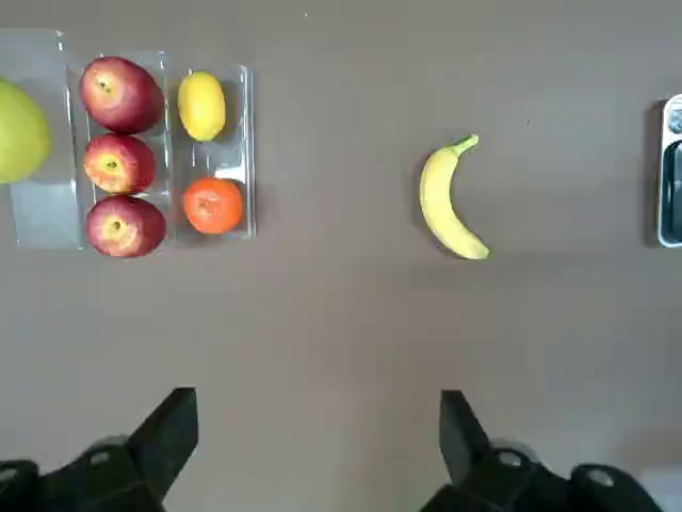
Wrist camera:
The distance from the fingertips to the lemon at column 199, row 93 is 45 cm.
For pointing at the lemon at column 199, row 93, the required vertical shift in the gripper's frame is up.
